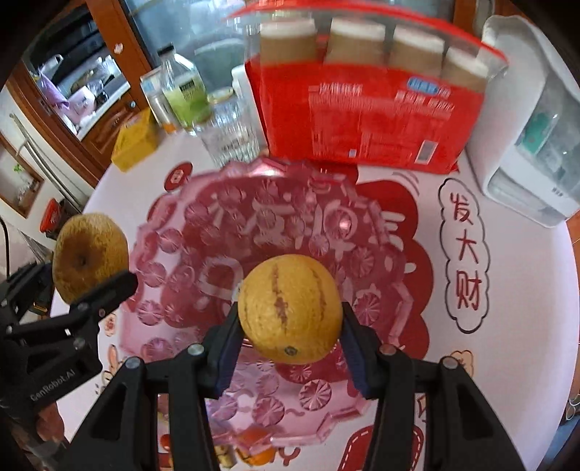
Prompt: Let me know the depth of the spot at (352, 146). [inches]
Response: 9.5 inches

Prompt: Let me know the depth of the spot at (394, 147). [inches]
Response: 9.0 inches

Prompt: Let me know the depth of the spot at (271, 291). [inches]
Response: 3.7 inches

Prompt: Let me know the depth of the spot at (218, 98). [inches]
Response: 11.7 inches

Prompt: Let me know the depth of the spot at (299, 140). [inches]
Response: 9.6 inches

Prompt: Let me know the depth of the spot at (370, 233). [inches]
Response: 7.0 inches

